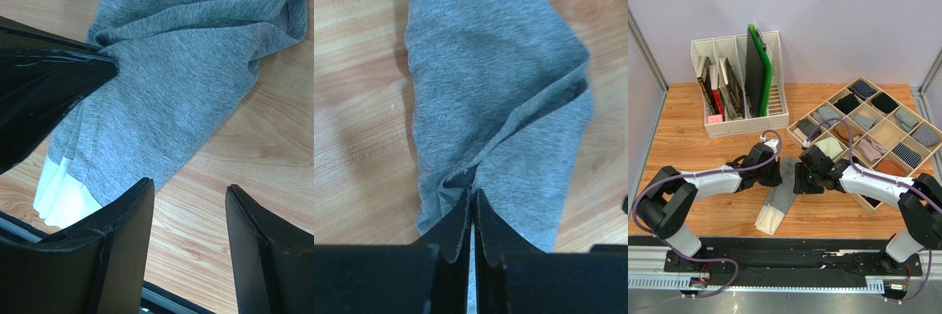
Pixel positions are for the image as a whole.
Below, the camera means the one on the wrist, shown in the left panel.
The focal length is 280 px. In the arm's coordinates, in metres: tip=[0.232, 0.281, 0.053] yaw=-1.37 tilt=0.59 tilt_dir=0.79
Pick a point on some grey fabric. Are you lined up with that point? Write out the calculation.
Grey fabric: at (163, 98)
Going straight down, the gripper lands at: (210, 159)
Offset right in the image: about -0.023 m
Offset up in the image: about 0.042 m
Image right, in the arm's axes = (cos(yaw), sin(yaw)) = (cos(-1.37), sin(-1.37)) = (0.199, -0.980)
Image up, in the arm's axes = (-sin(yaw), cos(yaw)) = (0.980, 0.199)
Move = offset right * image right + offset up * image up = -0.023 * (0.199, -0.980) + 0.042 * (0.980, 0.199) = (0.037, 0.031) m
New position = tip + move = (0.232, 0.281) + (0.037, 0.031) = (0.269, 0.312) m
Length of the move = sqrt(0.037^2 + 0.031^2) = 0.048 m
Lined up (within 0.02 m)? 0.048 >= 0.02, so no
